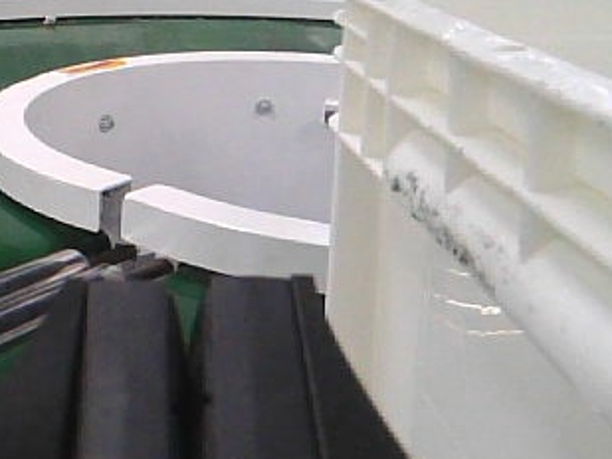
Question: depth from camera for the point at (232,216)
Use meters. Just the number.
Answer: 0.631

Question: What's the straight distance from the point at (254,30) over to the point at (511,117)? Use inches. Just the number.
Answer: 53.6

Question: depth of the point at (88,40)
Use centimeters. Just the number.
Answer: 131.0

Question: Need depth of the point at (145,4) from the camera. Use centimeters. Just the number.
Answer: 162.6

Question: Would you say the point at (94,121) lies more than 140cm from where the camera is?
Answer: no

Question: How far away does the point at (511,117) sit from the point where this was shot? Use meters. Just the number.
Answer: 0.246

